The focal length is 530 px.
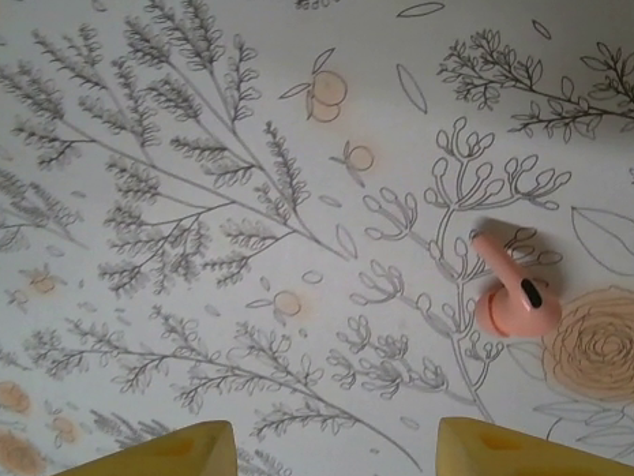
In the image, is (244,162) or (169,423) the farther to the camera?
(169,423)

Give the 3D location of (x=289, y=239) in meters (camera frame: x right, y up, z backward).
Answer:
(-0.008, 0.000, -0.163)

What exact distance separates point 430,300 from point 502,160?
47 millimetres

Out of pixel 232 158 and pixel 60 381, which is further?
pixel 60 381

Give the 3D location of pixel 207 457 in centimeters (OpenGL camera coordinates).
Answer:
(-1.6, -3.1, -7.6)

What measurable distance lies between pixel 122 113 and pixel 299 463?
5.48 inches

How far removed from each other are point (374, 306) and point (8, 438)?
0.193m

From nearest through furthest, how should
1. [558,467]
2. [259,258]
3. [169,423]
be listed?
[558,467]
[259,258]
[169,423]

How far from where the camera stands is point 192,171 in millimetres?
162

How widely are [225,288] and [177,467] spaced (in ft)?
0.346

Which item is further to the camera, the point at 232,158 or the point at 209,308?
the point at 209,308

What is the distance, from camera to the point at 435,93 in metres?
0.134

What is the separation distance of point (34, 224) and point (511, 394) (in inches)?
6.70

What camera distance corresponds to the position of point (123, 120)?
0.161 meters

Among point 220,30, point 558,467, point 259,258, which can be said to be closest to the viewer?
point 558,467

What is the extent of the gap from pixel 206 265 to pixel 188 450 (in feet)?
0.332

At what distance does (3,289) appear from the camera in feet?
0.675

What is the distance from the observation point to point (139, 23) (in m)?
0.147

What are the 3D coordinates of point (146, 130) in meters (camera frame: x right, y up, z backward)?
(-0.051, 0.032, -0.160)

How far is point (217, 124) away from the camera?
153 mm

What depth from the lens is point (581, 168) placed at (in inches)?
5.18

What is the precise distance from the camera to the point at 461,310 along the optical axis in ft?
0.515

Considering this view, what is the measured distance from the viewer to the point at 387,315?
164mm
